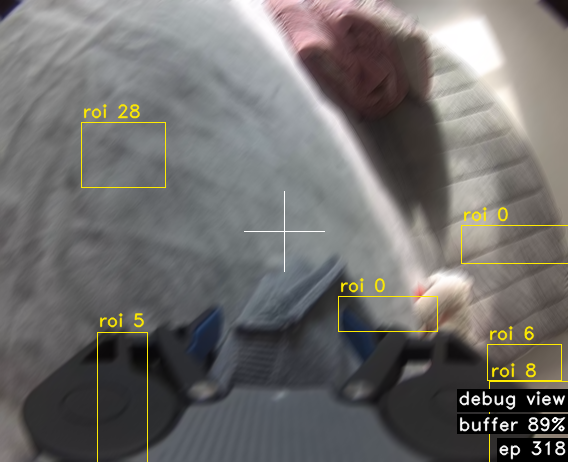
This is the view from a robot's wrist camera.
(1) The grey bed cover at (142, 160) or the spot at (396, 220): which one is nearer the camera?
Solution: Pretty sure it's the grey bed cover at (142, 160).
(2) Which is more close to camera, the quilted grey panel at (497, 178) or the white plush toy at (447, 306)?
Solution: The white plush toy is closer.
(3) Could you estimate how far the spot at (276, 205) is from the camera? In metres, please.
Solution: It's about 0.258 m away.
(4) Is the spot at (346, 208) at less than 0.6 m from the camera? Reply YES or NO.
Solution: YES
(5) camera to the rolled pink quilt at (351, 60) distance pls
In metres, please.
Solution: Approximately 0.692 m.
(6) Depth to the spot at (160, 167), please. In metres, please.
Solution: Roughly 0.160 m from the viewpoint.
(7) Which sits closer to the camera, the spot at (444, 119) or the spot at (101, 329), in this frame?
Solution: The spot at (101, 329), it seems.
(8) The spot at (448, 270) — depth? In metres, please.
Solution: Looks like 0.768 m.
